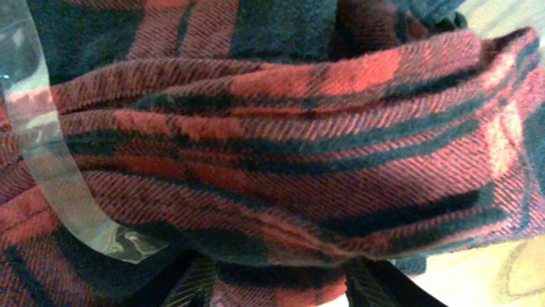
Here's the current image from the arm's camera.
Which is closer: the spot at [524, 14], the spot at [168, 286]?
The nearer one is the spot at [168, 286].

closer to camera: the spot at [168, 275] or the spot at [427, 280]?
The spot at [168, 275] is nearer.

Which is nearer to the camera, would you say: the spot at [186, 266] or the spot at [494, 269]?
It's the spot at [186, 266].

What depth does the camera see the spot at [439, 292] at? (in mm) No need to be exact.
That's 250 millimeters.

